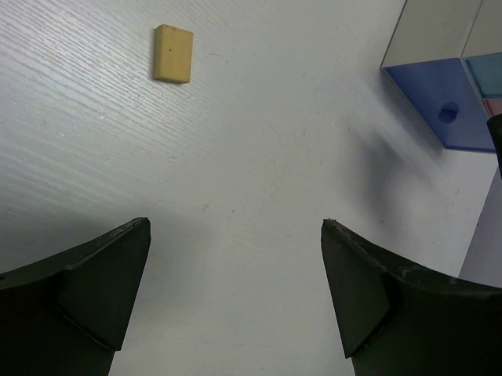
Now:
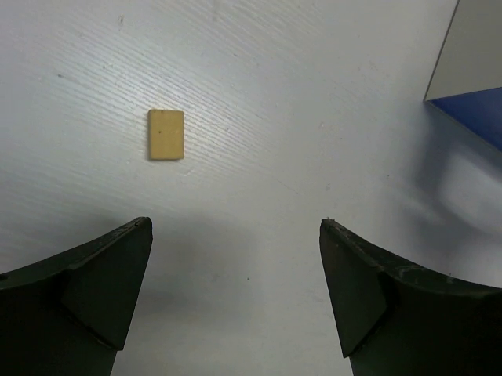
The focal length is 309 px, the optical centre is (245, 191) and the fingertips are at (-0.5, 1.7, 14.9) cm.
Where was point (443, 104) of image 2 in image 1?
[394, 73]
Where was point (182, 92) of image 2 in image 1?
[191, 13]
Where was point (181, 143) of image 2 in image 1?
[189, 66]
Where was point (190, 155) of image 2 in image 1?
[192, 82]
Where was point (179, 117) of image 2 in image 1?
[189, 38]
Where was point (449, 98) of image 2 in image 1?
[399, 67]
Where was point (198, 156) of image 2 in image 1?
[199, 84]
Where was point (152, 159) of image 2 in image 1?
[157, 79]
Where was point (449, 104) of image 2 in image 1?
[399, 73]
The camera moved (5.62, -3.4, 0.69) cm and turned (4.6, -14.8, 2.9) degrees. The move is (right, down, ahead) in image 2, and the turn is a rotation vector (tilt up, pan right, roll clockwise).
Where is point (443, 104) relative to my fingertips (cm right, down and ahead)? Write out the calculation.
Same point in image 1: (394, 73)
Lens distortion: small
Without the rotation = (394, 73) rotated by (-4.6, 14.8, -2.9) degrees = (495, 72)
Disparity in x = 495 - 443 = 52 px
Pixels from centre = 495 - 245 = 250 px
Depth = (focal length * move right - pixels from centre * move ahead) / disparity = (309 * 5.62 - 250 * 0.69) / 52 = (1736.58 - 172.5) / 52 = 1564.08 / 52 = 30.1 cm
Right of the camera ~ 19.6 cm
Down from the camera ~ -8.6 cm
Offset = (right, down, depth) - fingertips = (19.6, -8.6, 30.1) - (-0.5, 1.7, 14.9) = (20.1, -10.3, 15.2) cm
Between the fingers? no
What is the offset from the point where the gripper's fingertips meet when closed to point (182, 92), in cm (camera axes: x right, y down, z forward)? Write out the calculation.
Same point in image 1: (191, 13)
Lens distortion: small
Without the rotation = (191, 13) rotated by (-4.6, 14.8, -2.9) degrees = (264, 48)
Disparity in x = 264 - 182 = 82 px
Pixels from centre = 264 - 245 = 19 px
Depth = (focal length * move right - pixels from centre * move ahead) / disparity = (309 * 5.62 - 19 * 0.69) / 82 = (1736.58 - 13.11) / 82 = 1723.47 / 82 = 21.0 cm
Right of the camera = (x - centre x) * depth / focal length = (182 - 245) * 21.0 / 309 = -4.3 cm
Down from the camera = (y - centre y) * depth / focal length = (92 - 191) * 21.0 / 309 = -6.7 cm
Offset = (right, down, depth) - fingertips = (-4.3, -6.7, 21.0) - (-0.5, 1.7, 14.9) = (-3.8, -8.4, 6.1) cm
Between the fingers? no
